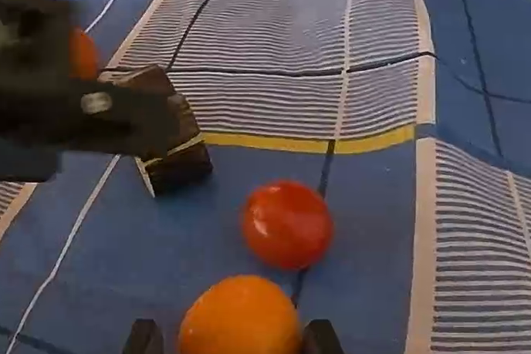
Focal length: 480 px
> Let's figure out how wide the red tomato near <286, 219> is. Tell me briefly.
Something like 2.9 cm.
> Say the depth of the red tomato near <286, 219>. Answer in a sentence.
Its depth is about 14.7 cm.
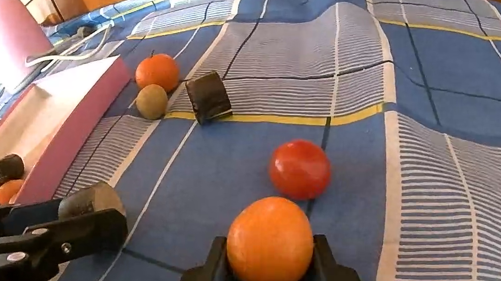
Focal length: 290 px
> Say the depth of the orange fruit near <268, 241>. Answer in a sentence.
Its depth is about 9.7 cm.
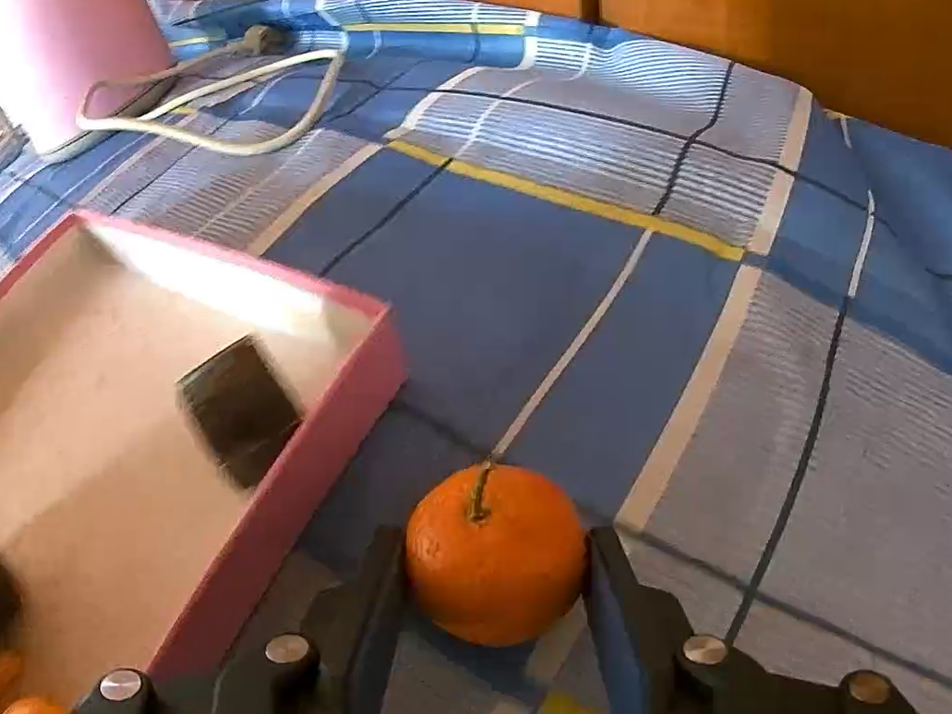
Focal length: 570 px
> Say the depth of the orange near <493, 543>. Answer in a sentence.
Its depth is about 10.3 cm.
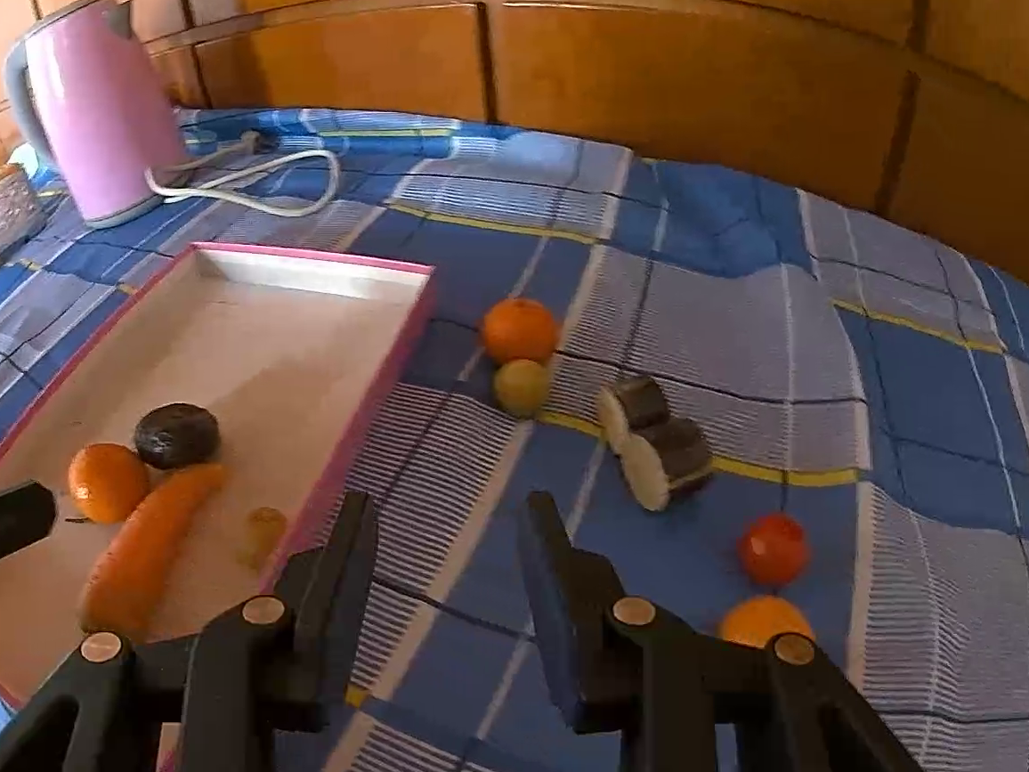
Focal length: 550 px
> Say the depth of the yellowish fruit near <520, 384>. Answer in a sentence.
Its depth is about 25.4 cm.
